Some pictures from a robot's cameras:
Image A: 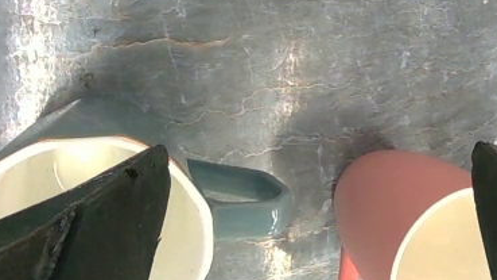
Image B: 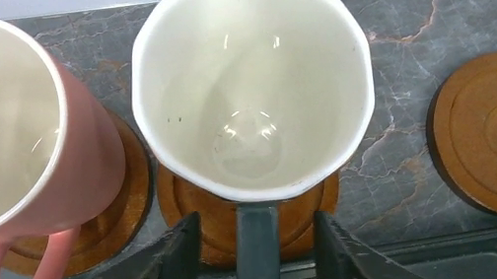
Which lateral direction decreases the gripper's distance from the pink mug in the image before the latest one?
right
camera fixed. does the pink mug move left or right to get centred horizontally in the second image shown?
right
